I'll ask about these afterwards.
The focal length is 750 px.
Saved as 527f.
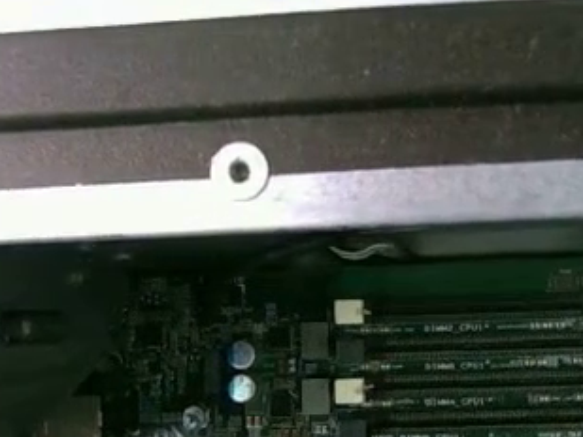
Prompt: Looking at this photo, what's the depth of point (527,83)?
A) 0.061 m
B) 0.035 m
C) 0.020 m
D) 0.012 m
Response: A) 0.061 m

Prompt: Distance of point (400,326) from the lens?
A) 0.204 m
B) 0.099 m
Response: A) 0.204 m

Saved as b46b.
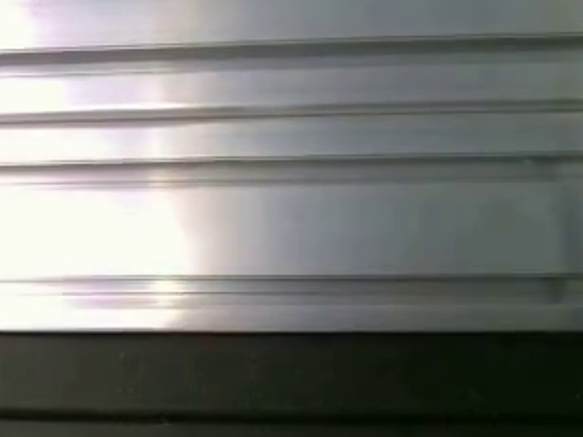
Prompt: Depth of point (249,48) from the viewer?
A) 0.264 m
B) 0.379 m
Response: A) 0.264 m

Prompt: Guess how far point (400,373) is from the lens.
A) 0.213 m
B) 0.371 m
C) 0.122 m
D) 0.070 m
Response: D) 0.070 m

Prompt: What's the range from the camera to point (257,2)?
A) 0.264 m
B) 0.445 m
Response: A) 0.264 m

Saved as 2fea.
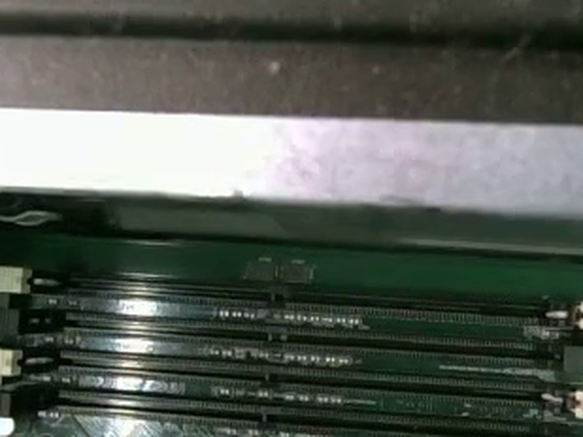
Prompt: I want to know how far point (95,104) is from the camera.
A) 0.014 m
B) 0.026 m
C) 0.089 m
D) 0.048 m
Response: D) 0.048 m

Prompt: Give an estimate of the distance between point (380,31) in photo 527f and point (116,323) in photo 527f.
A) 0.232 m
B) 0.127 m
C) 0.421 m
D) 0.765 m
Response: B) 0.127 m

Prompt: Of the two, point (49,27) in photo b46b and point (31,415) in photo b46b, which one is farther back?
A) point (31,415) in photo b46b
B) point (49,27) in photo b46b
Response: B) point (49,27) in photo b46b

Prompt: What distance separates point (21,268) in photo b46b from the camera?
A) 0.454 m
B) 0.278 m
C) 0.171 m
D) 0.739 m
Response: B) 0.278 m

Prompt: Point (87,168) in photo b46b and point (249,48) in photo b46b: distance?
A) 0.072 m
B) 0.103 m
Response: A) 0.072 m

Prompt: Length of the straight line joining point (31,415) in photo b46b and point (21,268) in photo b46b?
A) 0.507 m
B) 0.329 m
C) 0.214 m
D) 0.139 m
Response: C) 0.214 m

